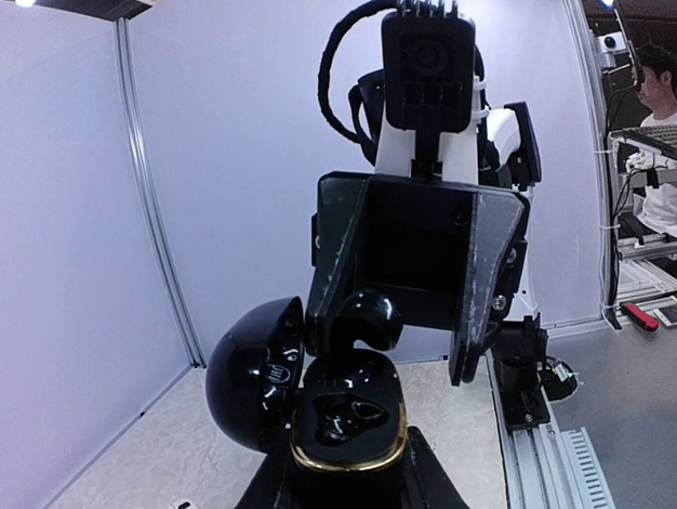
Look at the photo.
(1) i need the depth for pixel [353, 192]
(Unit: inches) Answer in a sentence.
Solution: The distance from the camera to pixel [353, 192] is 5.9 inches.
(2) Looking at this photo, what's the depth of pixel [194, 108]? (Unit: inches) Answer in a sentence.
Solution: From the viewpoint of this photo, pixel [194, 108] is 31.4 inches away.
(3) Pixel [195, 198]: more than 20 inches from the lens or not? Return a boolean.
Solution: True
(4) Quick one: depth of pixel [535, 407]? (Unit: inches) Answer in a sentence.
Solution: The distance between the lens and pixel [535, 407] is 19.9 inches.
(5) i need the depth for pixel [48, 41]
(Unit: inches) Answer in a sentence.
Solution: Pixel [48, 41] lies at roughly 22.2 inches from the camera.
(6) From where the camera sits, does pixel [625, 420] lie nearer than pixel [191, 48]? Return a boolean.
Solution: True
